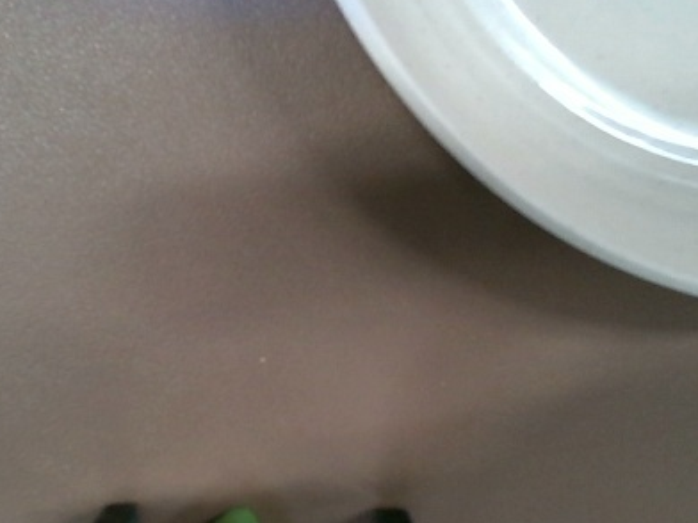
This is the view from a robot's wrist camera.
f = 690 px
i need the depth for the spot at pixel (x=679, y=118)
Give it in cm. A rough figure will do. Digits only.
13

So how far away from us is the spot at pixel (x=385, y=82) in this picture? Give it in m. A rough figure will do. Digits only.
0.13

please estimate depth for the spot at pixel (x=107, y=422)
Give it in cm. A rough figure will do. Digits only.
14

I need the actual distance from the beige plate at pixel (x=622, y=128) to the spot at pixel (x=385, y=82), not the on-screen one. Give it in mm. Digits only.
45

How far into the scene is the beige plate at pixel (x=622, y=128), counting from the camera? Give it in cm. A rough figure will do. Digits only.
13

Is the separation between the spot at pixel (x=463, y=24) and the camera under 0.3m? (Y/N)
Y

